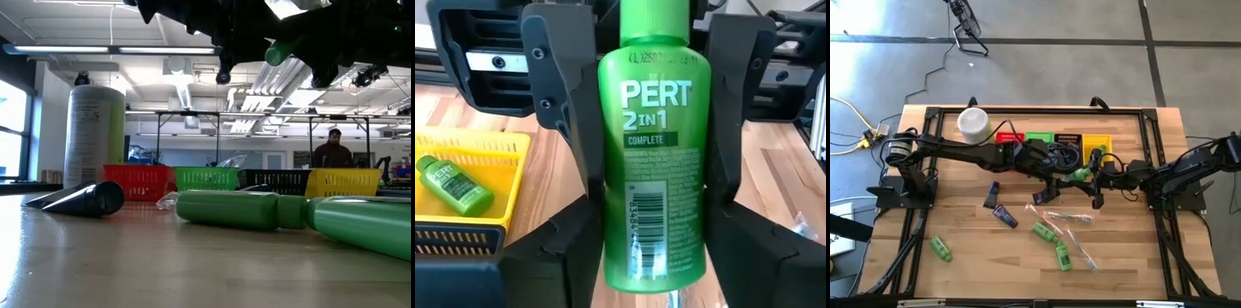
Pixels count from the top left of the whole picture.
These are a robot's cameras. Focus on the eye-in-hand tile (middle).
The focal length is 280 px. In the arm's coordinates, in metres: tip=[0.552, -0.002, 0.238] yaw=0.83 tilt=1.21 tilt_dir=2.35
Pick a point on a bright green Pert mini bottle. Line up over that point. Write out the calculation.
Bright green Pert mini bottle: pixel (653, 162)
Where the gripper would land: (653, 205)
Gap right in the picture ≈ -0.007 m
Gap up in the picture ≈ -0.010 m (as if seen from straight overhead; perspective puts the point's pixel above the landing spot)
Picture right, in the arm's axes = (cos(yaw), sin(yaw)) = (cos(0.83), sin(0.83)) = (0.675, 0.738)
Picture up, in the arm's axes = (-sin(yaw), cos(yaw)) = (-0.738, 0.675)
Move = gap right × picture right + gap up × picture up = -0.007 × (0.675, 0.738) + (-0.010) × (-0.738, 0.675) = (0.003, -0.012) m
Target = tip + move = (0.552, -0.002) + (0.003, -0.012) = (0.555, -0.014) m
Length of the move = √(0.003² + (-0.012)²) = 0.012 m
Lined up before the move (within 0.02 m)? 0.012 < 0.02, so yes
